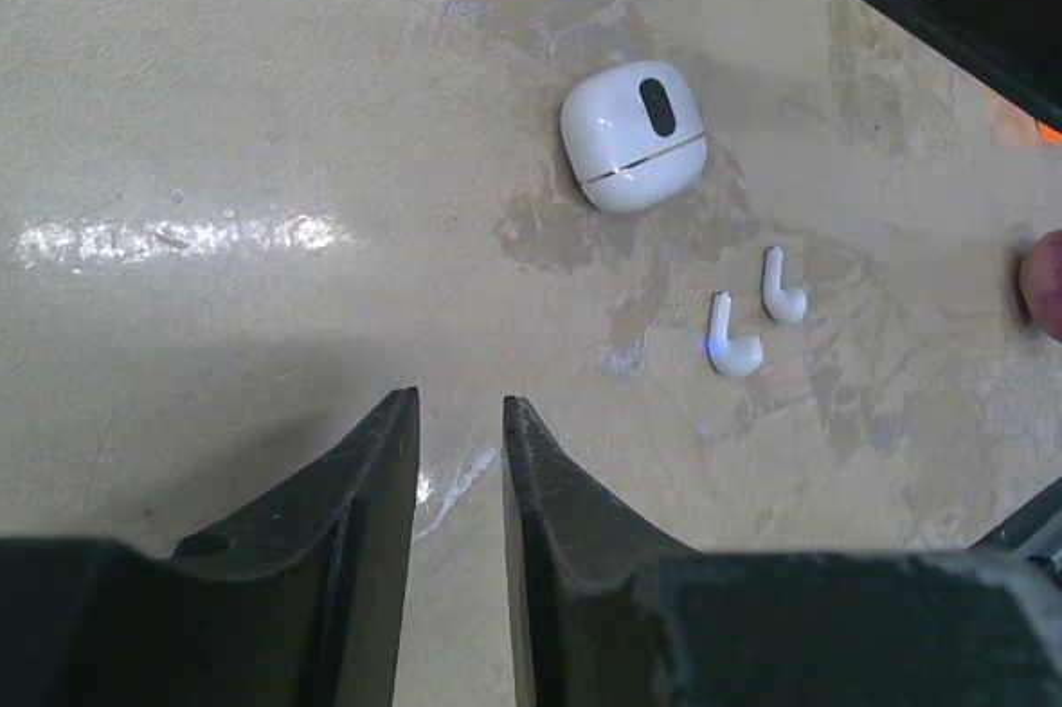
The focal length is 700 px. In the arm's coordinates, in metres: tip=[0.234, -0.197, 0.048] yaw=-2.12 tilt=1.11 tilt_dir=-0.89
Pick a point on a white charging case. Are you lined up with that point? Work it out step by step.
White charging case: at (632, 119)
Where the gripper would land if it went straight down: (378, 410)
Error right in the image ≈ 0.068 m
Error up in the image ≈ 0.086 m
Image right, in the arm's axes = (cos(yaw), sin(yaw)) = (cos(-2.12), sin(-2.12)) = (-0.522, -0.853)
Image up, in the arm's axes = (-sin(yaw), cos(yaw)) = (0.853, -0.522)
Move = error right · image right + error up · image up = 0.068 · (-0.522, -0.853) + 0.086 · (0.853, -0.522) = (0.038, -0.103) m
Target = tip + move = (0.234, -0.197) + (0.038, -0.103) = (0.272, -0.300) m
Length of the move = √(0.038² + (-0.103)²) = 0.110 m
Lined up (within 0.02 m)? 0.110 ≥ 0.02, so no
